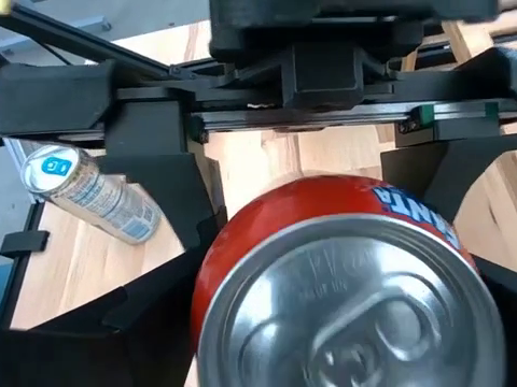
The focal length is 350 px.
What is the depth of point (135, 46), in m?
0.542
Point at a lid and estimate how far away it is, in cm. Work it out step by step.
Pixel: (353, 306)
Opposite edges: (212, 300), (492, 300)
Span in the image = 492 - 212 = 280 px
True span: about 5.3 cm
Distance from the camera = focal length * true span / span in the image = 350 * 5.3 / 280 = 6.6 cm
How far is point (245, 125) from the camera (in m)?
0.109
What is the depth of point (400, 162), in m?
0.132
